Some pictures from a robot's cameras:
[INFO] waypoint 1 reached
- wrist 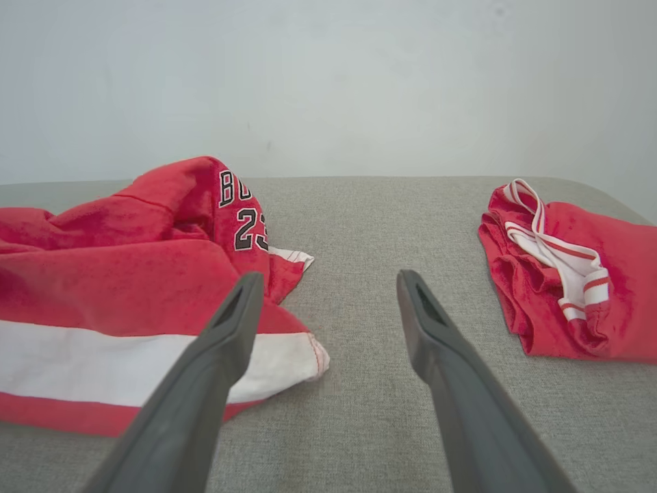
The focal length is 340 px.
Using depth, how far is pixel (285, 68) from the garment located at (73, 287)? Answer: Roughly 20.4 inches
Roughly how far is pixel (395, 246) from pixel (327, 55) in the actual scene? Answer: Roughly 16.7 inches
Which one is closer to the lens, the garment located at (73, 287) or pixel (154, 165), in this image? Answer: The garment located at (73, 287)
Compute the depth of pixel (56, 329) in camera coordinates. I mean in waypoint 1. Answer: Roughly 7.8 inches
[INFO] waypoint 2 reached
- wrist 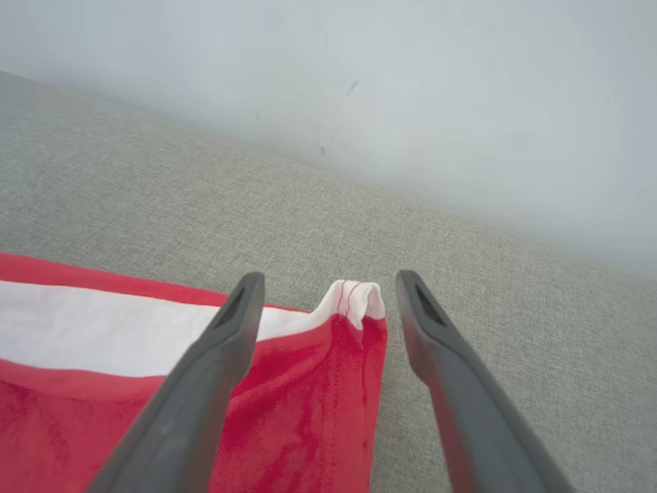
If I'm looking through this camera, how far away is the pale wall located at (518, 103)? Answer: Roughly 12.7 inches
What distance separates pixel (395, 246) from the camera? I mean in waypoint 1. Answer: Roughly 11.7 inches
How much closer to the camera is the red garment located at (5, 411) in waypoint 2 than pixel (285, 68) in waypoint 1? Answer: 17.9 inches
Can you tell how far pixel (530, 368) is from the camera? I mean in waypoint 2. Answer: Roughly 6.4 inches
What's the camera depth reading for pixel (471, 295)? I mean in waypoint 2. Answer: Roughly 7.5 inches
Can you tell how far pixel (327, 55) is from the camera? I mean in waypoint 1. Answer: Roughly 22.7 inches
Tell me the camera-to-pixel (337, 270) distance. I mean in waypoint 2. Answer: Roughly 7.7 inches
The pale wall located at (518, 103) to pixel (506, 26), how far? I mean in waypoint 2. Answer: Roughly 2.7 inches
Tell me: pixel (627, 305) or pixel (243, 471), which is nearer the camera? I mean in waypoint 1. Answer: Pixel (243, 471)
